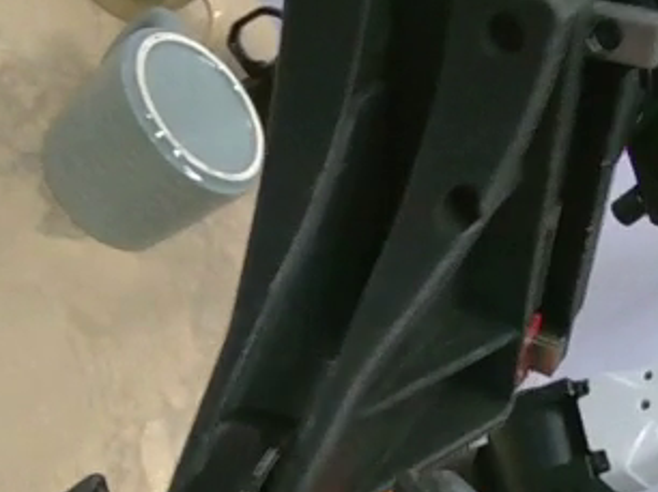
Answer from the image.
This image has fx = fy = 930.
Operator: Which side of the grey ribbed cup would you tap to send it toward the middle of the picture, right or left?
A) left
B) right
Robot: A
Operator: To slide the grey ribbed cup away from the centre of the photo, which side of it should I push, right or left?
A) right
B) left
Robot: A
